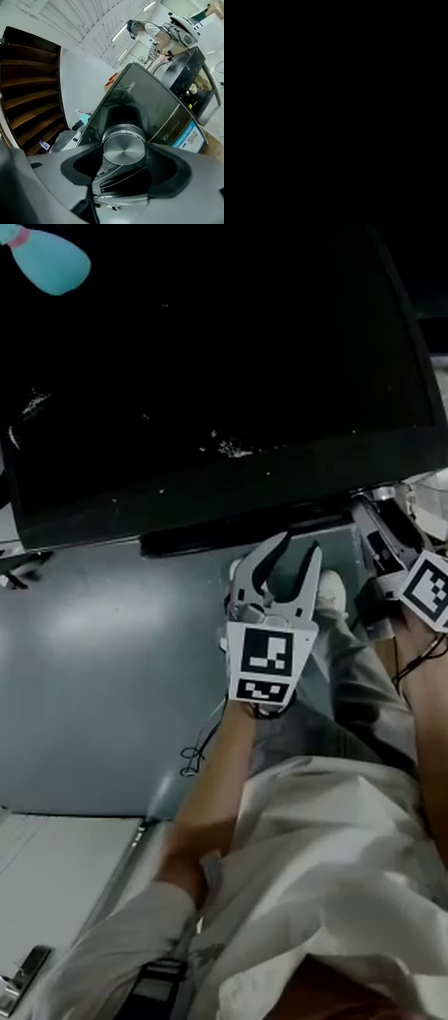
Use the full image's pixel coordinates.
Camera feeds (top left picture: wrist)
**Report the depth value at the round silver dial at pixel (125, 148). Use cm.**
around 9.5 cm

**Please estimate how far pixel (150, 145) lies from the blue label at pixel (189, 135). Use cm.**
around 9.5 cm

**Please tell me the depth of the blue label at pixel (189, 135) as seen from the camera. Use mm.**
around 93 mm

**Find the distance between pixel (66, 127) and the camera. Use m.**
around 1.912 m

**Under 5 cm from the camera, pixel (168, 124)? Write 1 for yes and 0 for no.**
0

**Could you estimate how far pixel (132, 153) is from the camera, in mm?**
around 104 mm

